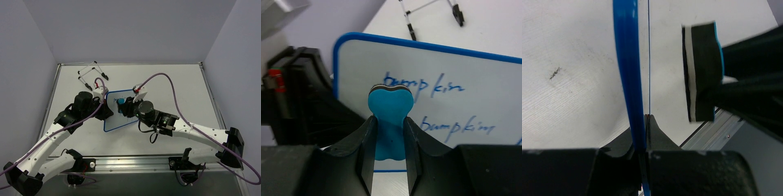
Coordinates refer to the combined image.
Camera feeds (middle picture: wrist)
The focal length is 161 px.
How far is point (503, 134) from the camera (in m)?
0.229
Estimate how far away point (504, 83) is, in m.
0.189
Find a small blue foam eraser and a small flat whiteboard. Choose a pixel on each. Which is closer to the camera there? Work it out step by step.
Small blue foam eraser: pixel (390, 102), depth ≈ 13.2 cm
Small flat whiteboard: pixel (489, 82), depth ≈ 18.6 cm
Depths: 13.2 < 18.6
Closer: small blue foam eraser
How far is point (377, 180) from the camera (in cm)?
38.2
